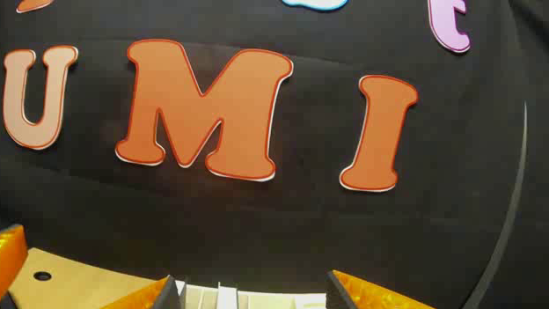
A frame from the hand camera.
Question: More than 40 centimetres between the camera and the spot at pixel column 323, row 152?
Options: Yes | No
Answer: Yes

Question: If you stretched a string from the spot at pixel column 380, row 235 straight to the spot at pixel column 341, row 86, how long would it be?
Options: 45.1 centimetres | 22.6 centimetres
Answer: 45.1 centimetres

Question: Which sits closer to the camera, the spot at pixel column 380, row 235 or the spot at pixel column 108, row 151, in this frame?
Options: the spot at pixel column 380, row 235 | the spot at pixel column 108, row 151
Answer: the spot at pixel column 108, row 151

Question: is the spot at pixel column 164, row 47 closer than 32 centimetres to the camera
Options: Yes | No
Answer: No

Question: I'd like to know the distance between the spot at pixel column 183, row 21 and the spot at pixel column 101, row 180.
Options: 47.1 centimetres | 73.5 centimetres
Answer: 47.1 centimetres

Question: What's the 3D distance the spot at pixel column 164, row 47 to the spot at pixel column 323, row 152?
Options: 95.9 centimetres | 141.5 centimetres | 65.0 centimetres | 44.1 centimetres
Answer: 44.1 centimetres

